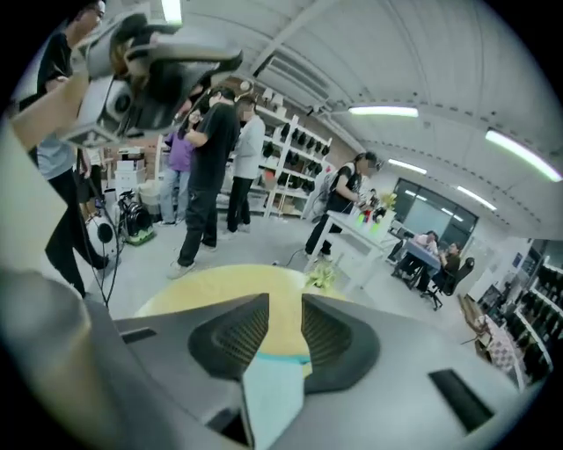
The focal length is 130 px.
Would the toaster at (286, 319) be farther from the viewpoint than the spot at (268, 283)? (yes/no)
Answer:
I don't see a toaster.
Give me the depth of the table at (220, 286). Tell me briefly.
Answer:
Estimated at 0.30 metres.
